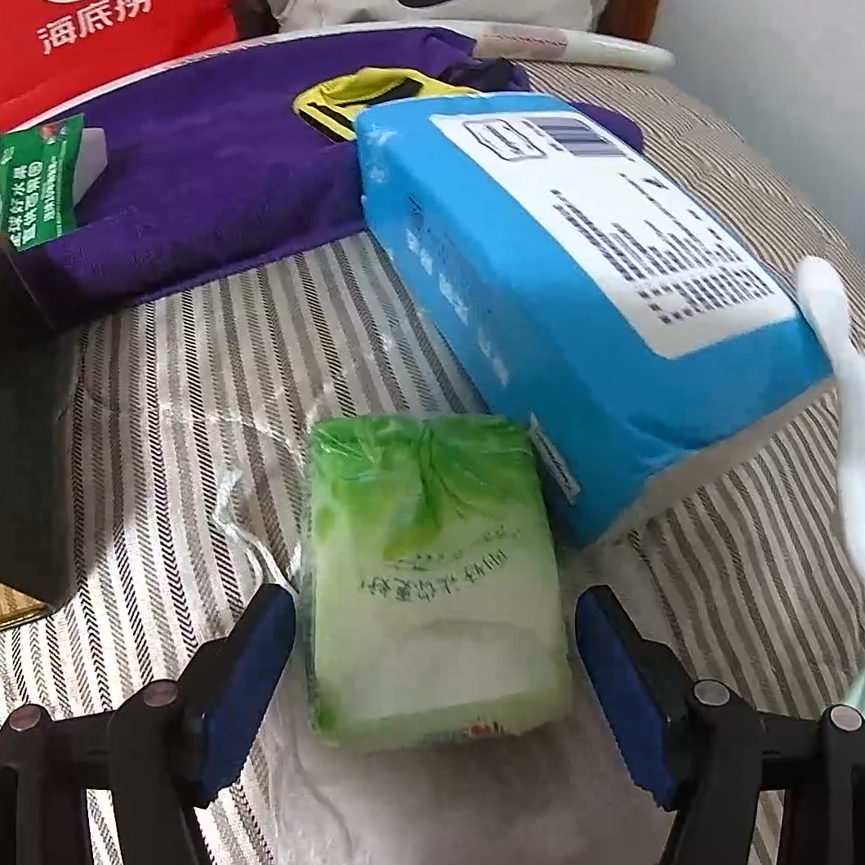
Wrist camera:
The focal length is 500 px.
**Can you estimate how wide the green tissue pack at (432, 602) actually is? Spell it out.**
six centimetres

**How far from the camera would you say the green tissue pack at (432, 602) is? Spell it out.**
ten centimetres

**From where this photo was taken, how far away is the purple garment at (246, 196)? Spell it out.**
fifteen centimetres

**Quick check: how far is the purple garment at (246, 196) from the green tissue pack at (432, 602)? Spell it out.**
fifteen centimetres

